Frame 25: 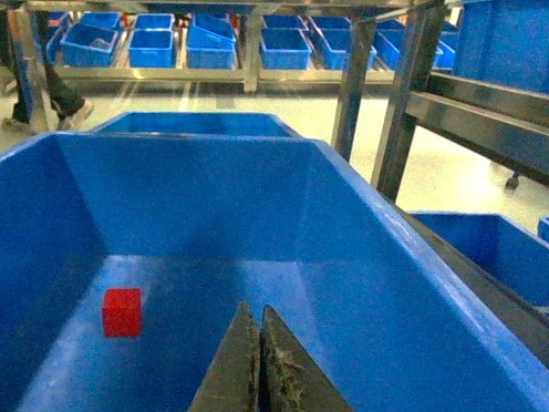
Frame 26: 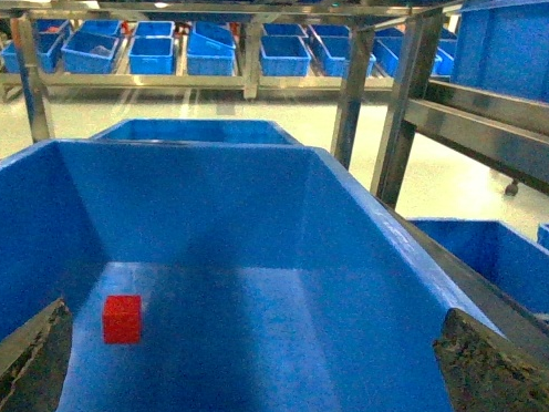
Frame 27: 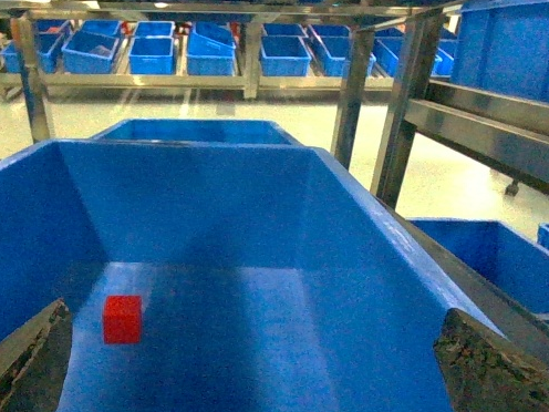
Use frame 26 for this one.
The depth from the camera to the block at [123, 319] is 0.436 m.
